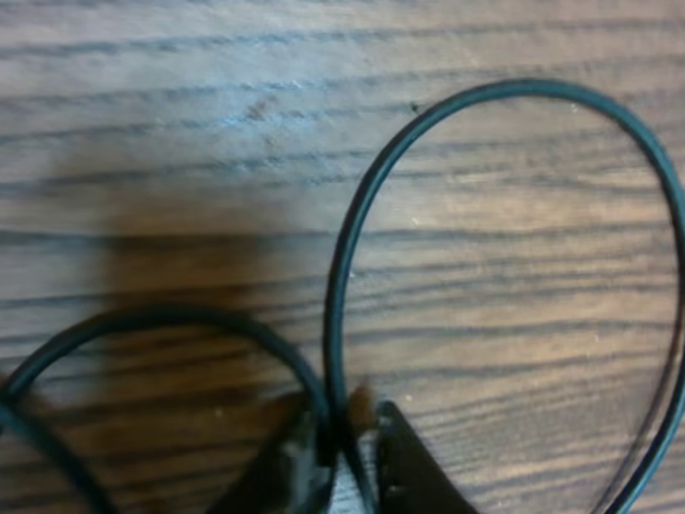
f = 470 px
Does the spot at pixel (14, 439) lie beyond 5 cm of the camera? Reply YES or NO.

YES

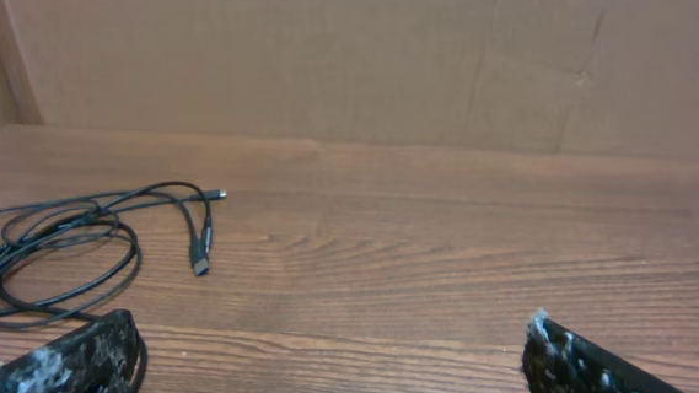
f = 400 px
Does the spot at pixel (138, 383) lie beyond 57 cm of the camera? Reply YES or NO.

NO

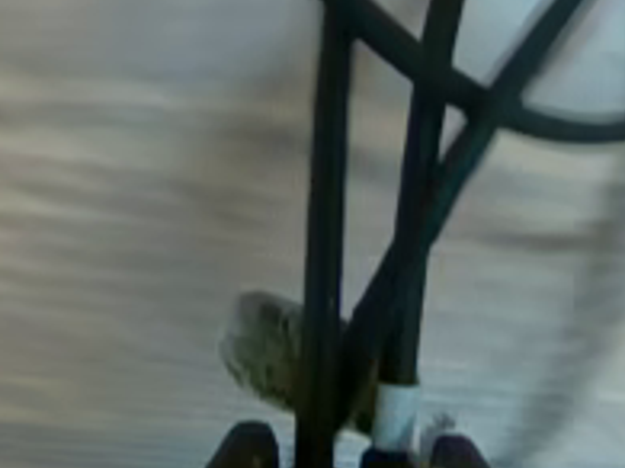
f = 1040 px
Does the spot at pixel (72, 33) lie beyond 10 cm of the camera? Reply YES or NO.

YES

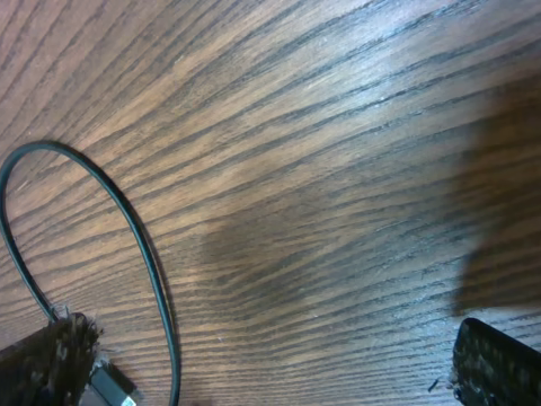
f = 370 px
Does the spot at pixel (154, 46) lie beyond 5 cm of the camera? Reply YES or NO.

YES

